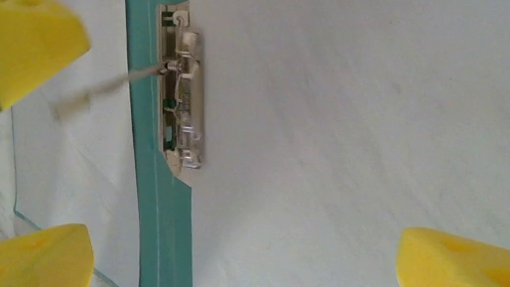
Measured only along the gripper's pointing direction, how far away from the fingertips is the clip located at [180, 88]? Give it in centimetres.
11.9 centimeters

what sideways move puts the gripper in line with the clip located at [180, 88]? Give it in centimetres.
3.5 centimeters to the left

